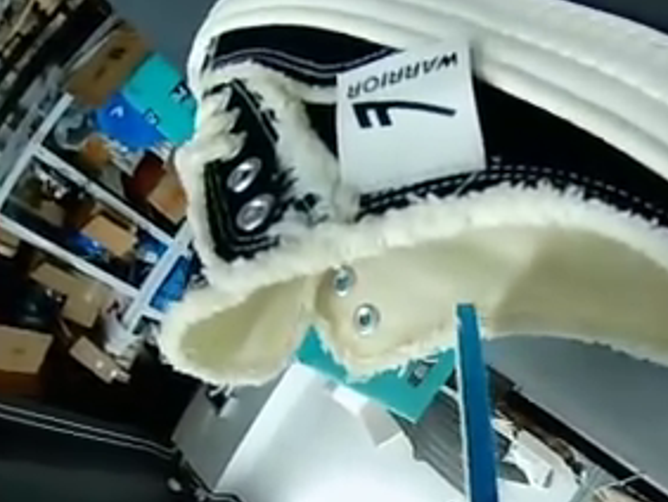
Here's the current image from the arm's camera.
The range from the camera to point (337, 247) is 0.11 m.
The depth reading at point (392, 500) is 3.28 m.
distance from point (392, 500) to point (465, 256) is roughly 3.61 m
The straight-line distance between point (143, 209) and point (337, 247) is 3.14 m.
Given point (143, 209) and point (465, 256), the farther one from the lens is point (143, 209).
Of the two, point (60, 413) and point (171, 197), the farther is point (60, 413).
